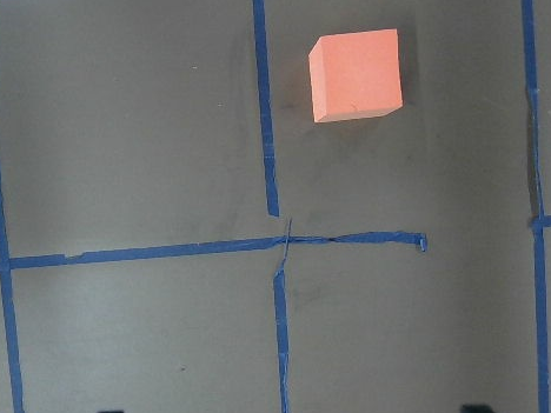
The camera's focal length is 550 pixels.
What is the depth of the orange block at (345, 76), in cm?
45.1
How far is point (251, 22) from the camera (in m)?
0.48
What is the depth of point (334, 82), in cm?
42.6
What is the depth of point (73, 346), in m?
0.49
